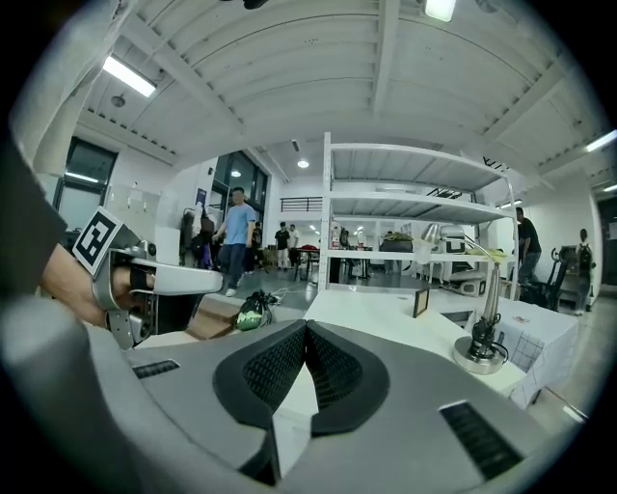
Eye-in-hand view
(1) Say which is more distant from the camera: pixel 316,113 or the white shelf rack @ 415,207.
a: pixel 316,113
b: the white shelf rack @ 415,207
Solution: a
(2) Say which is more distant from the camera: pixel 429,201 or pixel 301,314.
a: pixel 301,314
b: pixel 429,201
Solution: a
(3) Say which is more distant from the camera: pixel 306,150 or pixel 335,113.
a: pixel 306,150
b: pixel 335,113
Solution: a
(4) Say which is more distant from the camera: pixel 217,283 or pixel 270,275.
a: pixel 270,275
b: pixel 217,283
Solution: a
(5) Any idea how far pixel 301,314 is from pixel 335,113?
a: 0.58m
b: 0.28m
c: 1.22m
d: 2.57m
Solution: d
